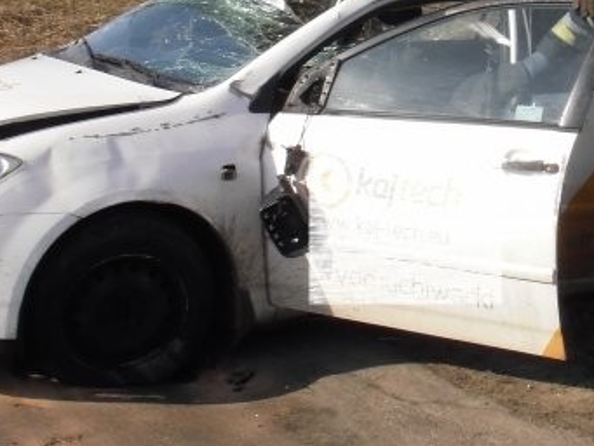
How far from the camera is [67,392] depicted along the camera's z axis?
4.63 metres

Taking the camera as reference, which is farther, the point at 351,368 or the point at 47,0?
the point at 47,0

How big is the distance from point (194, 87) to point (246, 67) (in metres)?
0.21

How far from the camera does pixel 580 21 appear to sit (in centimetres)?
464

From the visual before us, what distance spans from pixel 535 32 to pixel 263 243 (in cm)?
130

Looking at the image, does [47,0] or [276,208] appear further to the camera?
[47,0]

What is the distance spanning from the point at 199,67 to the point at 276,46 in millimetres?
366

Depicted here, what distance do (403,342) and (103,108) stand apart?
1456 millimetres

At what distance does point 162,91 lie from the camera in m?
4.91

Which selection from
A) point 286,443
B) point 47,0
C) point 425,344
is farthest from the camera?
point 47,0

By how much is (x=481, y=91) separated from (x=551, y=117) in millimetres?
296

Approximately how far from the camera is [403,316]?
15.0 feet

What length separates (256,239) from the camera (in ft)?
15.4

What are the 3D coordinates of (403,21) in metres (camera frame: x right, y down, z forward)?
(0.41, -0.78, 4.99)

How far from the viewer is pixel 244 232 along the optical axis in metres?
4.68

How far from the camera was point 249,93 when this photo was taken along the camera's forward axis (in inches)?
189

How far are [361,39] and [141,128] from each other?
939 millimetres

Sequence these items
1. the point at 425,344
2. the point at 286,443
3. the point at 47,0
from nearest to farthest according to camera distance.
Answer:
the point at 286,443, the point at 425,344, the point at 47,0

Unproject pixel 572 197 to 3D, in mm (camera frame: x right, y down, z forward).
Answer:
(973, -87, 4567)

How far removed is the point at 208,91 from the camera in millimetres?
4804

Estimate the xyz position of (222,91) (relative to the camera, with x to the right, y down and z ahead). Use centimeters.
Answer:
(-27, -48, 479)

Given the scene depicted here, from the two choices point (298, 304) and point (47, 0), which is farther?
point (47, 0)

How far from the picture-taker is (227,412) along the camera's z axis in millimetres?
4499
